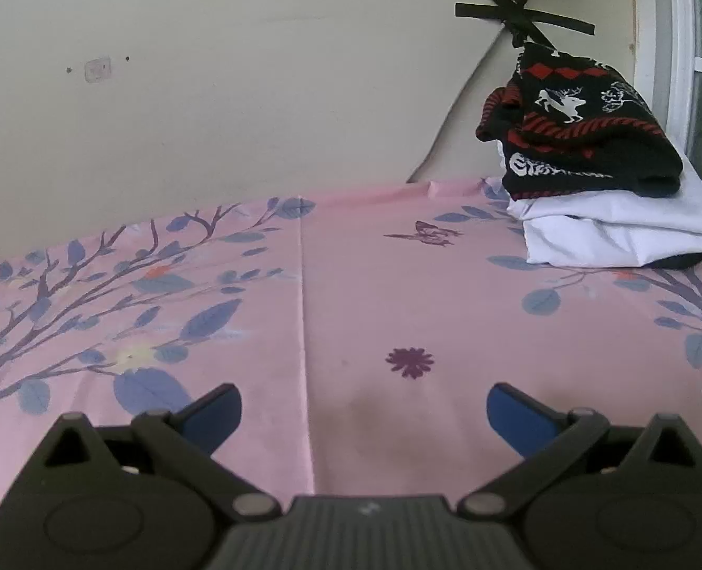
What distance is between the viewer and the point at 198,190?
412mm

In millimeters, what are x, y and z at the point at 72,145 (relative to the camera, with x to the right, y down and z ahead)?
(-322, -162, 345)

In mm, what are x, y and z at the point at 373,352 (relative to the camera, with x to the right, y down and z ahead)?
(13, 38, 216)

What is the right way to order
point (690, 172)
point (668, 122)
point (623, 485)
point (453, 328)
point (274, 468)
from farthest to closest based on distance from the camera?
point (668, 122) > point (690, 172) > point (453, 328) > point (274, 468) > point (623, 485)

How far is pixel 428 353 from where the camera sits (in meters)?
0.21

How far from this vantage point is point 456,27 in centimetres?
37.1

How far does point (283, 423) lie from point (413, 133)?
1.203 ft

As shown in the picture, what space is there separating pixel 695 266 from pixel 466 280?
0.860 ft

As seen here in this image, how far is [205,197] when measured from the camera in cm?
41.9

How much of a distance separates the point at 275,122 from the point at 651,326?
1.314 feet

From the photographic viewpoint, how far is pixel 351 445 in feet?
0.53

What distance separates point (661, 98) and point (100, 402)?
720 millimetres

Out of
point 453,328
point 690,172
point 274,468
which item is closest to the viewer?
point 274,468

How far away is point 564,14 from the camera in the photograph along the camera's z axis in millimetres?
373

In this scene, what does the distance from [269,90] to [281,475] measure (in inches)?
14.65

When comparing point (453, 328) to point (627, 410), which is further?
point (453, 328)

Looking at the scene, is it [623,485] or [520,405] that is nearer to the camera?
[623,485]

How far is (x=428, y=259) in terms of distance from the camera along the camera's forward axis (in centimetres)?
31.6

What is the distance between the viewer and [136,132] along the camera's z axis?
36.2 centimetres

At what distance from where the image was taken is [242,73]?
360 mm

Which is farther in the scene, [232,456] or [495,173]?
[495,173]

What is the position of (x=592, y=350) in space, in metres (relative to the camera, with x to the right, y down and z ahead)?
(0.144, 0.039, 0.199)

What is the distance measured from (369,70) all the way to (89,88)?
0.32 metres
